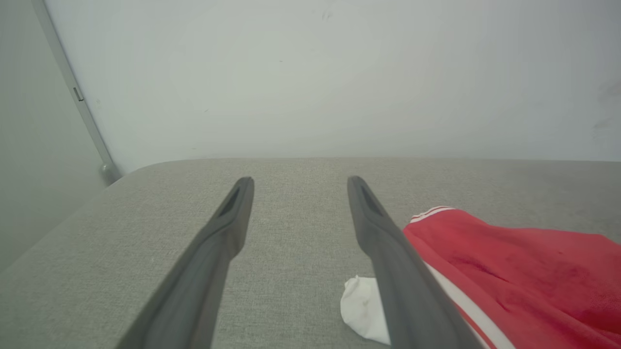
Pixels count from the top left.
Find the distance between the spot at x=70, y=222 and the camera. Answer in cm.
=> 31.6 cm
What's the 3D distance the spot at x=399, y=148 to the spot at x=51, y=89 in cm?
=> 87.6 cm
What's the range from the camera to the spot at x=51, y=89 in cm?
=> 52.5 cm
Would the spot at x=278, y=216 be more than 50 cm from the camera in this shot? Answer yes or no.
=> no
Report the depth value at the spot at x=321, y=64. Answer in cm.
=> 56.1 cm
